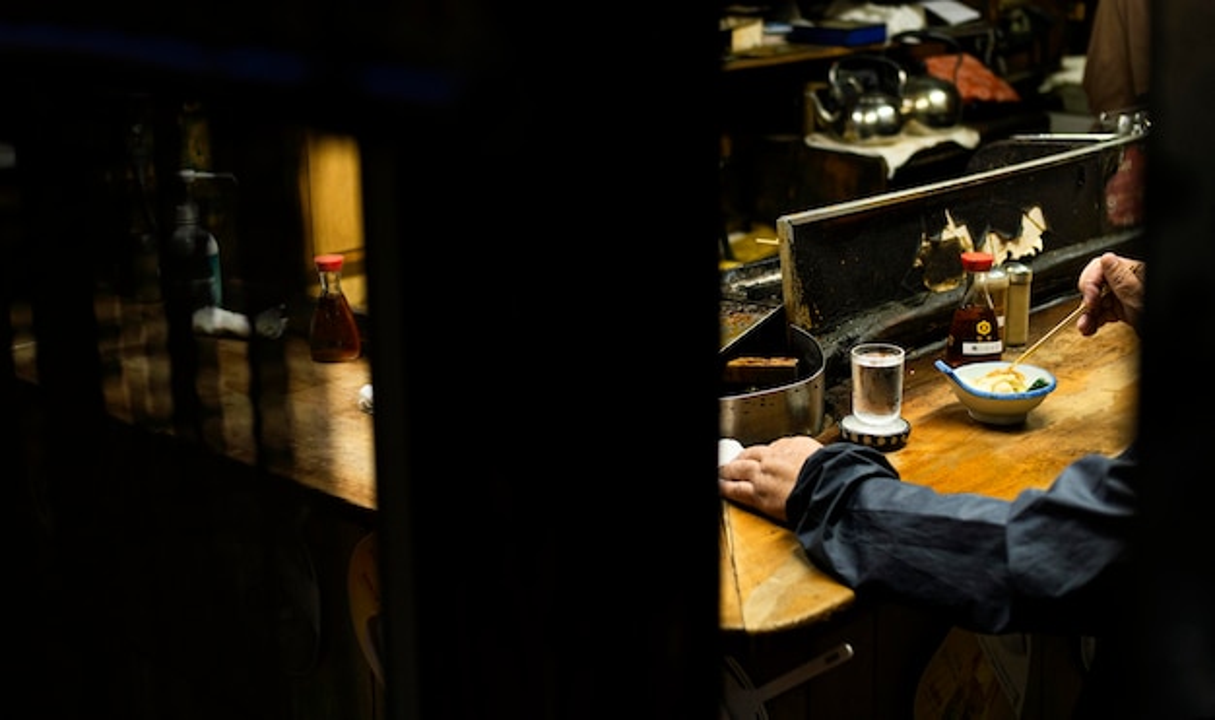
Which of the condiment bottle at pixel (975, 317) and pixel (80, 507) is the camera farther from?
condiment bottle at pixel (975, 317)
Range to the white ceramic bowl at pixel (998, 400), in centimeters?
285.1
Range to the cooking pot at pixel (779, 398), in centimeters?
277.8
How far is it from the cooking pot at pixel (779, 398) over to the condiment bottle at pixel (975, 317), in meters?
0.393
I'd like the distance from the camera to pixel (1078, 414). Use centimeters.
291.8
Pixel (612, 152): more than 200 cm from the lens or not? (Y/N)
N
